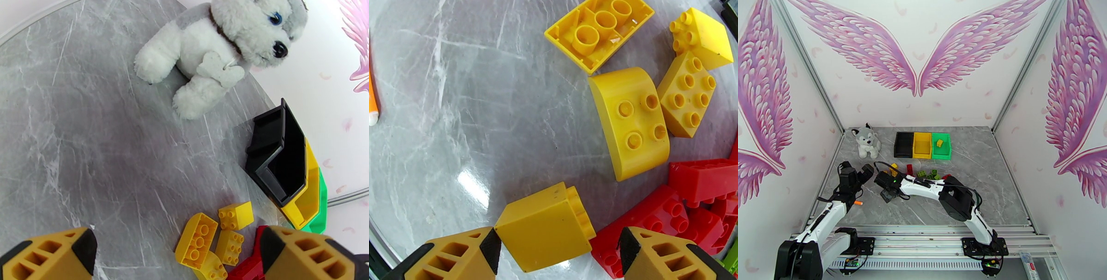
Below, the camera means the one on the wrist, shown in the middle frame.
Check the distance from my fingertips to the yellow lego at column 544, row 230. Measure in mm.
16 mm
